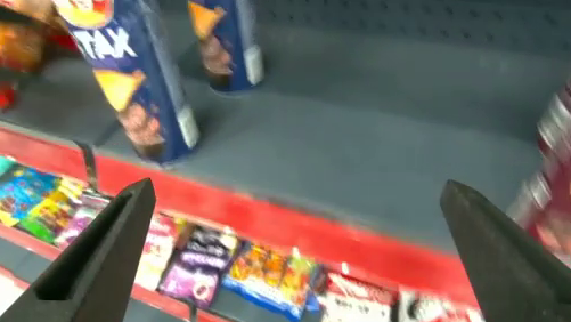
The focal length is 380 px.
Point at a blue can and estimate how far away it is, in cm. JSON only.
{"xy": [115, 25], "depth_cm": 25.7}
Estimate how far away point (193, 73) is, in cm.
46.9
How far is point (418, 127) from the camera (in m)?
0.37
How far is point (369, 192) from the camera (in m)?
0.32
